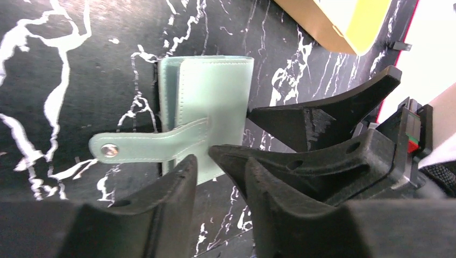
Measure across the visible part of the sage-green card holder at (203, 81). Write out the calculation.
Physical size ≈ 7.4 cm
Edges: (161, 162), (185, 56)
Size in pixels = √((185 − 161)² + (162 − 56)²) = 109 px
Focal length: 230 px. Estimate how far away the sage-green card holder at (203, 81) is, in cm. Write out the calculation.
Distance = focal length × physical size / size in pixels = 230 × 7.4 / 109 = 15.6 cm
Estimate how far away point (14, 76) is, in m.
0.108
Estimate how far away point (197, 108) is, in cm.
16.9
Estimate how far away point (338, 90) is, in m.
0.356
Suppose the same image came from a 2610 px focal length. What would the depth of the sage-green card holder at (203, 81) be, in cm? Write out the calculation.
Distance = focal length × physical size / size in pixels = 2610 × 7.4 / 109 = 177.2 cm
